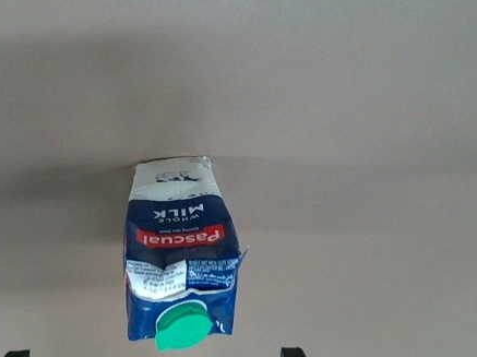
Query: What's the camera depth reading for the carton located at (181, 254) (cm)? Answer in JSON.
Result: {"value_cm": 24.7}
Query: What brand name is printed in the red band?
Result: Pascual
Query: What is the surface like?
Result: It is a plain, smooth, greyish surface with soft shadows.
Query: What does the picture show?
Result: A blue and white Pascual whole milk carton with a green cap sits on a plain greyish surface, with small dark tips at the bottom edge of the view.
Query: The carton located at (181, 254) less wide than 10cm? Answer in JSON.
Result: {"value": true}
